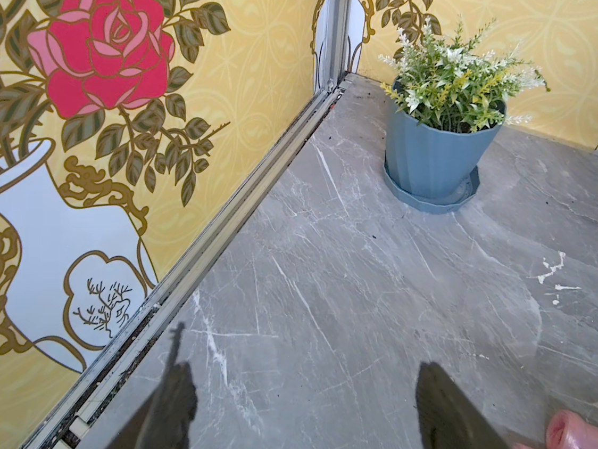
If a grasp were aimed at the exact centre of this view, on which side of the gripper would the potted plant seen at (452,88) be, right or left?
right

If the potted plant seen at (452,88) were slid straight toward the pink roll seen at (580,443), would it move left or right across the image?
right

